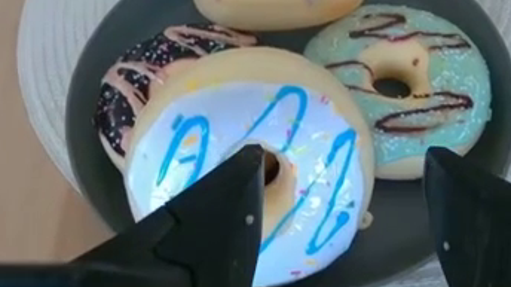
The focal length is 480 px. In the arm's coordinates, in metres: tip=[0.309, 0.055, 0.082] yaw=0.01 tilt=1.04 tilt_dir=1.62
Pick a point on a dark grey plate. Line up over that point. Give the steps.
Dark grey plate: pixel (95, 67)
Where the gripper would land: (343, 280)
Gap right in the picture ~ -0.109 m
Gap up in the picture ~ 0.094 m
Picture right, in the arm's axes = (cos(yaw), sin(yaw)) = (cos(0.01), sin(0.01)) = (1.000, 0.010)
Picture up, in the arm's axes = (-sin(yaw), cos(yaw)) = (-0.010, 1.000)
Move = gap right * picture right + gap up * picture up = -0.109 * (1.000, 0.010) + 0.094 * (-0.010, 1.000) = (-0.110, 0.093) m
Goal = tip + move = (0.309, 0.055) + (-0.110, 0.093) = (0.199, 0.148) m
Length of the move = sqrt((-0.110)**2 + 0.093**2) = 0.144 m
Already lined up (within 0.02 m)? 0.144 >= 0.02, so no
